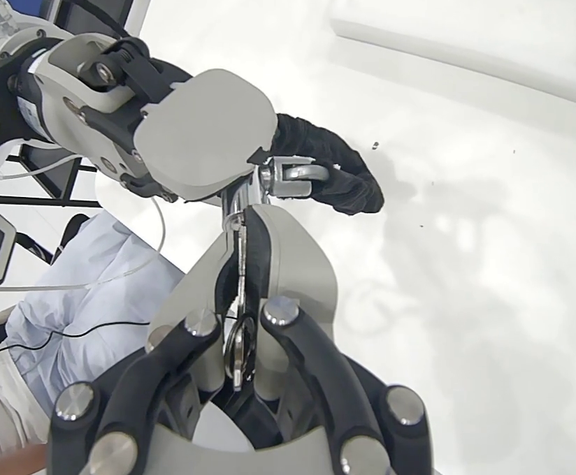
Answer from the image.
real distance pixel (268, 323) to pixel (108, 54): 0.126 meters
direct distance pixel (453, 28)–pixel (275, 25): 0.234 meters
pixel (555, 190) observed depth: 0.336 meters
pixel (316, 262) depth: 0.102 meters
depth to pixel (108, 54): 0.127 meters
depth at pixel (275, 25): 0.449 meters
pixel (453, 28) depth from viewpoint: 0.332 meters
